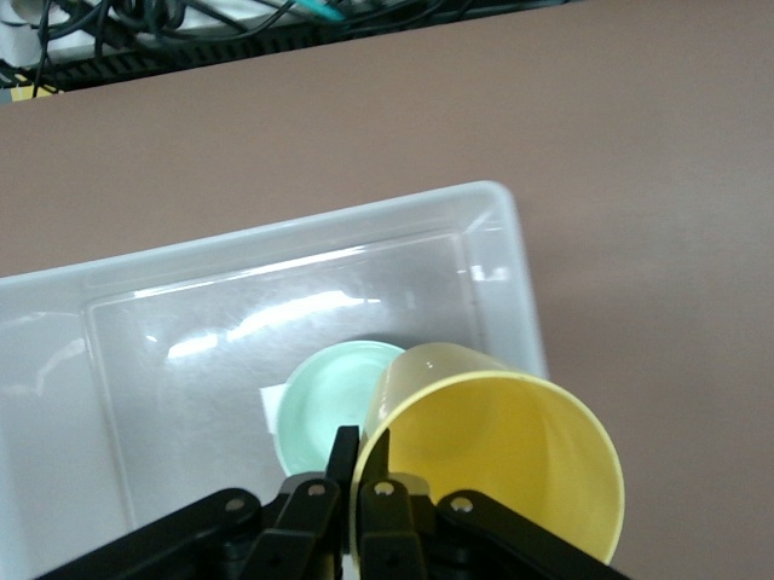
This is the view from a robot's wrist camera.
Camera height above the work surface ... 359 mm
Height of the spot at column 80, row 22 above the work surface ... 19 mm
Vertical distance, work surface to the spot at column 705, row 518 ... 0 mm
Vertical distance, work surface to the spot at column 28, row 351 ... 47 mm
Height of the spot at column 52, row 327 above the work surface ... 28 mm
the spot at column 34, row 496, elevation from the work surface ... 65 mm
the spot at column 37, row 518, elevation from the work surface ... 66 mm
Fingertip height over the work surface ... 195 mm
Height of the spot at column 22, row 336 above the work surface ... 50 mm
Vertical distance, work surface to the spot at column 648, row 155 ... 0 mm
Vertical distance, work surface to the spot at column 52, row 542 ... 60 mm
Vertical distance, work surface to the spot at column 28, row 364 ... 47 mm
